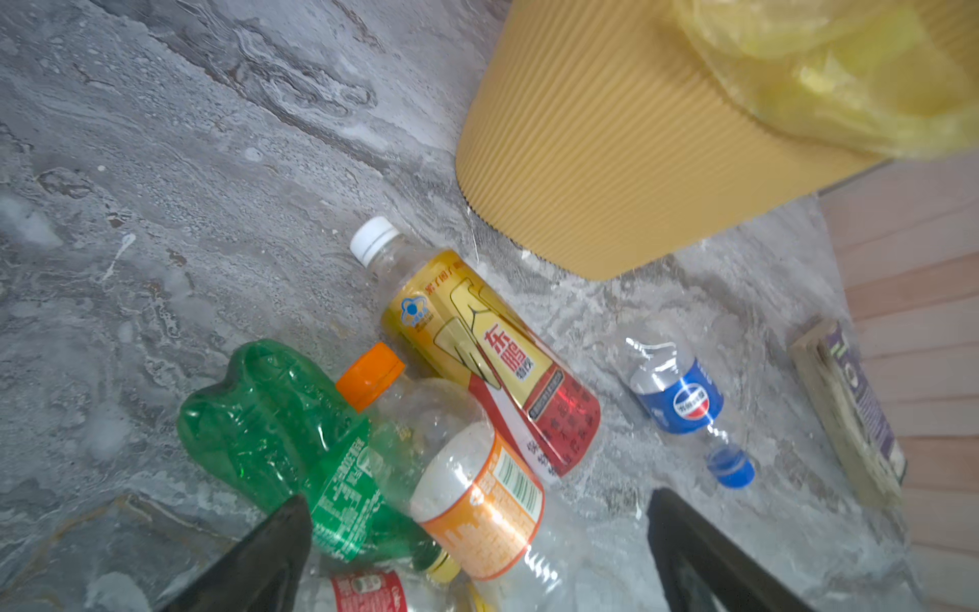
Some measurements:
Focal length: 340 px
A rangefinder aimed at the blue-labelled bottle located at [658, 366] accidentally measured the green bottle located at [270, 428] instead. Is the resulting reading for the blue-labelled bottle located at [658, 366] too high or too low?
too low
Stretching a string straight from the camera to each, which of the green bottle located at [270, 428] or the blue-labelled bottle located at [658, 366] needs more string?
the blue-labelled bottle
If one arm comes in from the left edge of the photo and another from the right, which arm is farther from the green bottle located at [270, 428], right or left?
right
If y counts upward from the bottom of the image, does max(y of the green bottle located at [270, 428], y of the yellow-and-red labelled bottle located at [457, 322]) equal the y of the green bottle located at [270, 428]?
no
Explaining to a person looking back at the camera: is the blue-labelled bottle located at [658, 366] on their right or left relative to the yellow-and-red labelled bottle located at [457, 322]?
left
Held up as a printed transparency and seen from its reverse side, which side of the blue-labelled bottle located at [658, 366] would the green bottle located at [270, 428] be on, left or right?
right
